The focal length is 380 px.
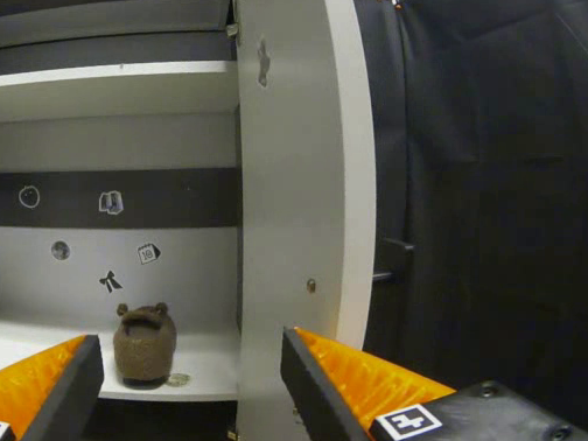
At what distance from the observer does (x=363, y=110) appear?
14.9 cm

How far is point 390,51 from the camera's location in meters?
1.122

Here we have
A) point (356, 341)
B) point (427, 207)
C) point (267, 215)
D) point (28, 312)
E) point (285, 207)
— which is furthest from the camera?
point (427, 207)

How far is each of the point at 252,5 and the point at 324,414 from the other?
0.330 meters

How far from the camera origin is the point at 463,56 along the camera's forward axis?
2.975ft

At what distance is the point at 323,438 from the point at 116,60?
0.721 meters

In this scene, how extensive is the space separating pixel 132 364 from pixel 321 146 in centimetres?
40.8

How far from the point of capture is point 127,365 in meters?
0.415

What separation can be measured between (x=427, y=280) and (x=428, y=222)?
0.200 m

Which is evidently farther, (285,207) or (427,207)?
(427,207)

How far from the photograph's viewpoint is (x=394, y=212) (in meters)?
1.169

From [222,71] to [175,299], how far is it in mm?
495

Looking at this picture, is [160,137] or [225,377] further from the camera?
[160,137]

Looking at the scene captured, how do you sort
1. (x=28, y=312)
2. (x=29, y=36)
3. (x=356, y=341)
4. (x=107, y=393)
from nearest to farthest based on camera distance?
1. (x=356, y=341)
2. (x=107, y=393)
3. (x=29, y=36)
4. (x=28, y=312)

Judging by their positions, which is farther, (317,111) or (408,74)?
(408,74)

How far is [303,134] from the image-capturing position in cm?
19.4

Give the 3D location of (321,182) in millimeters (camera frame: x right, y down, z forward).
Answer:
(13, -20, 176)

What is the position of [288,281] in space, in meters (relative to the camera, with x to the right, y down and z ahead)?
(-0.002, 0.044, 0.235)

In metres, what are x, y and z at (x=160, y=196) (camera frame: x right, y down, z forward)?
(-0.246, -0.048, 0.656)

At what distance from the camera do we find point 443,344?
1022 millimetres

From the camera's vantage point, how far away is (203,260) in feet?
2.263

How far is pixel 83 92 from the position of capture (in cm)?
40.8

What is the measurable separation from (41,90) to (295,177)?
378 mm
